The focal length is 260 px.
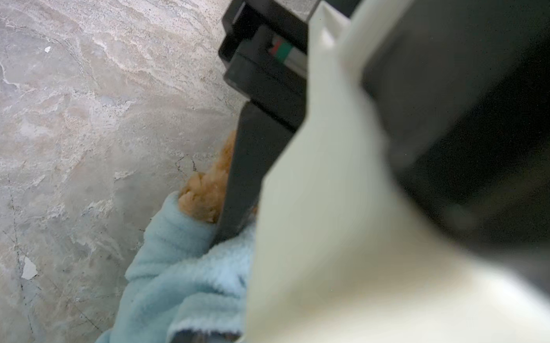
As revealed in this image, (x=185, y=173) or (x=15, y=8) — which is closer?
(x=185, y=173)

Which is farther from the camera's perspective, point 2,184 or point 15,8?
point 15,8

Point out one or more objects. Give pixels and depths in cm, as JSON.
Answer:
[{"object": "paw", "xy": [202, 200], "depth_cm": 13.1}]

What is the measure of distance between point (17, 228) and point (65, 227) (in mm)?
50

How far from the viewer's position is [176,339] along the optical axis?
72 millimetres

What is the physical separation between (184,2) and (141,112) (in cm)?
15.6

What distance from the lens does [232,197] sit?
0.10 meters

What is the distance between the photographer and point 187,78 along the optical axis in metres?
0.30

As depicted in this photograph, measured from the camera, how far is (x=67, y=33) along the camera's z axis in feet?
1.00

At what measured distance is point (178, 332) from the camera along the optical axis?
0.07 m

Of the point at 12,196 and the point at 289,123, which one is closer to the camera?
the point at 289,123

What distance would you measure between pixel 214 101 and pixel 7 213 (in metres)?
0.24

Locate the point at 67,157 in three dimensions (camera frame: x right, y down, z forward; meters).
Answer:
(-0.230, -0.014, 0.268)

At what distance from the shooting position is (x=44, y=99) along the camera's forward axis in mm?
281

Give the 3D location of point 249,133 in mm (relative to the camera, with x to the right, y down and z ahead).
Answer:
(-9, -12, 88)

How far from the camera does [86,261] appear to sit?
9.67 inches

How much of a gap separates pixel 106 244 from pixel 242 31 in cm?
25.7

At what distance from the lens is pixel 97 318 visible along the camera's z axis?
0.24 metres
